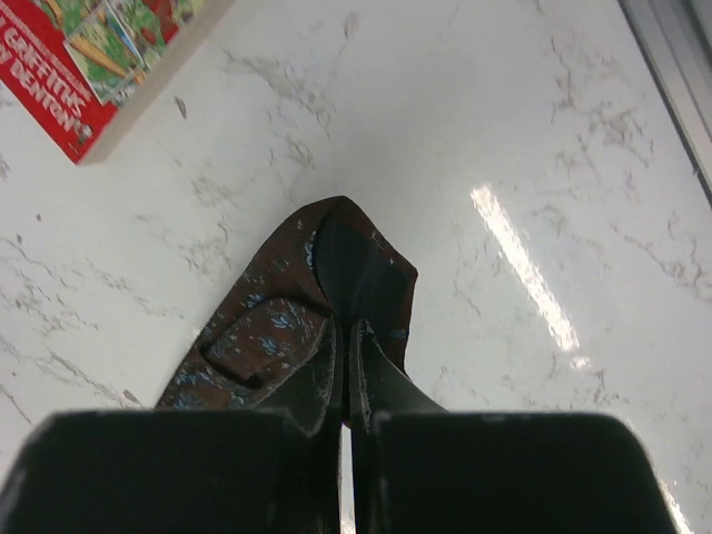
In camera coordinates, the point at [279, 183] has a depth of 0.266 m.
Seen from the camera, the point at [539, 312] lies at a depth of 0.262 m.
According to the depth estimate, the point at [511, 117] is 0.231 m from the camera.
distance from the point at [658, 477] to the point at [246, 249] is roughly 0.309 m
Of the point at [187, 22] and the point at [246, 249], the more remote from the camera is the point at [246, 249].
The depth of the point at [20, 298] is 0.334 m.
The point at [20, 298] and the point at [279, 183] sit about 0.236 m from each other.
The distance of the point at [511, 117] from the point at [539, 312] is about 0.115 m.
